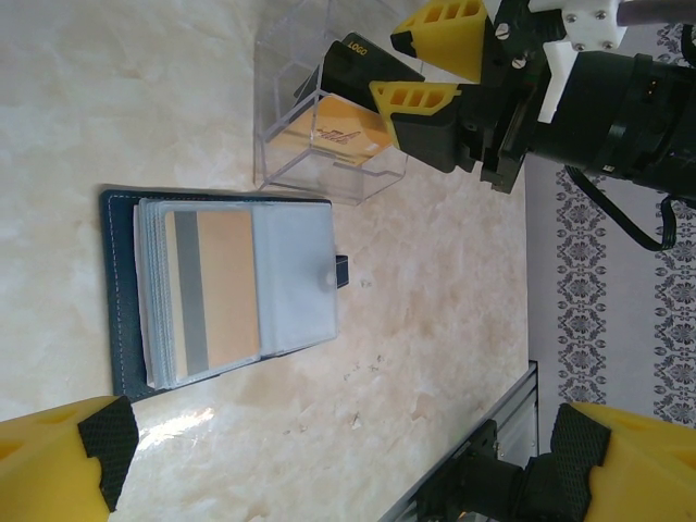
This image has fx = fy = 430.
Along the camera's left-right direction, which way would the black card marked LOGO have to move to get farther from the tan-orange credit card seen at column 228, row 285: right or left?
right
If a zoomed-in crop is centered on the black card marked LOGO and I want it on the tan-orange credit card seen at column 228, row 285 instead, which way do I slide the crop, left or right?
left
